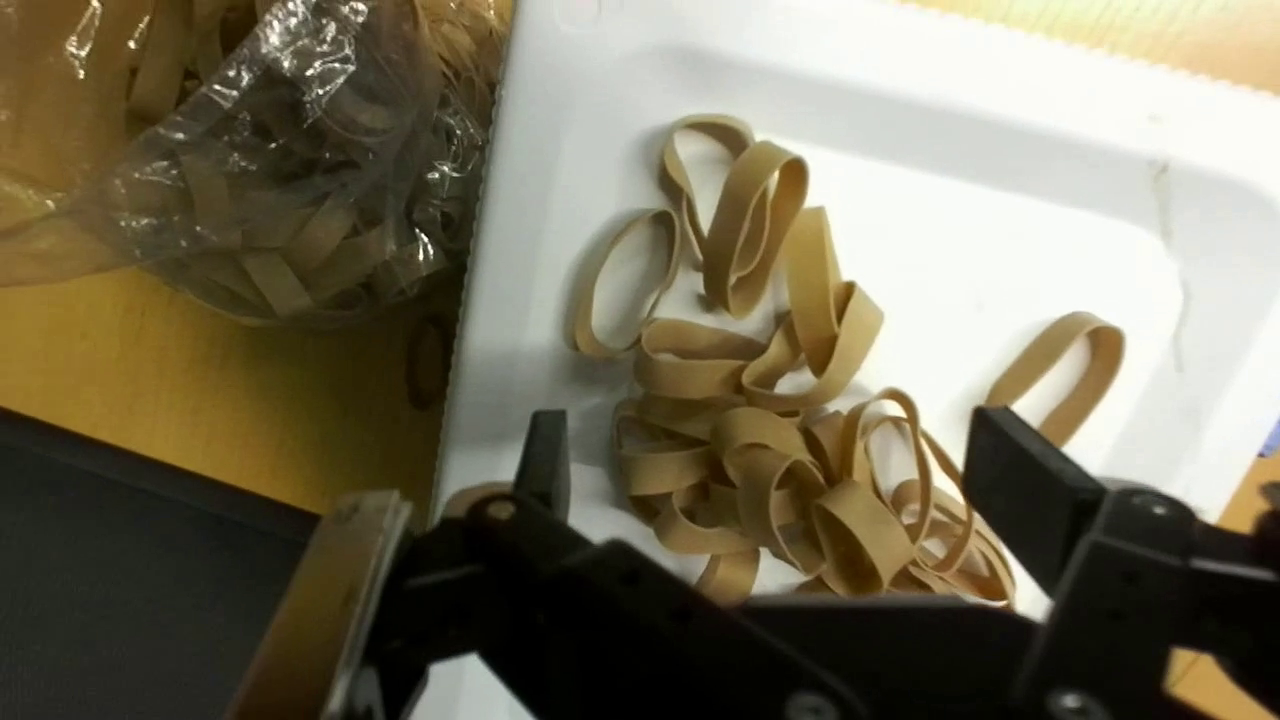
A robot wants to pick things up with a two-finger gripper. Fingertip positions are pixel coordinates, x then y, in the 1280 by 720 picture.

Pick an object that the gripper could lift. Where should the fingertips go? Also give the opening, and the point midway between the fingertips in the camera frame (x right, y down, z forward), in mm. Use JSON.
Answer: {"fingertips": [[755, 569], [789, 343]], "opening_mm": 84, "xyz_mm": [43, 33, 241]}

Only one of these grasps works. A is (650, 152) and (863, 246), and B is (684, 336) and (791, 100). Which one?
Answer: A

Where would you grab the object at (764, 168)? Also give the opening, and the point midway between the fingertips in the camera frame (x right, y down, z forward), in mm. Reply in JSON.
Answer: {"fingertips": [[675, 206], [815, 257]], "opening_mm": 47, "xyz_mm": [33, -40, 227]}

